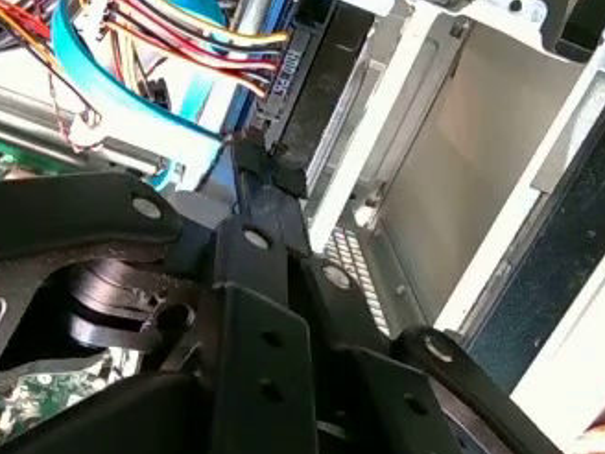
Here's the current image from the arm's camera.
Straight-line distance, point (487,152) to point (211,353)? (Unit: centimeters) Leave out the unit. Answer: 20
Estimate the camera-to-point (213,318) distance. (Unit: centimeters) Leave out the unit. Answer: 10
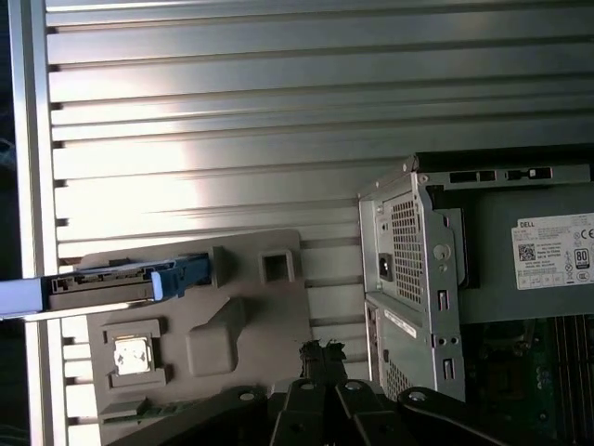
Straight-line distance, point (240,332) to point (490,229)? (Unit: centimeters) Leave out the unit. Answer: 22
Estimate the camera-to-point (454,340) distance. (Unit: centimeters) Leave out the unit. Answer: 20
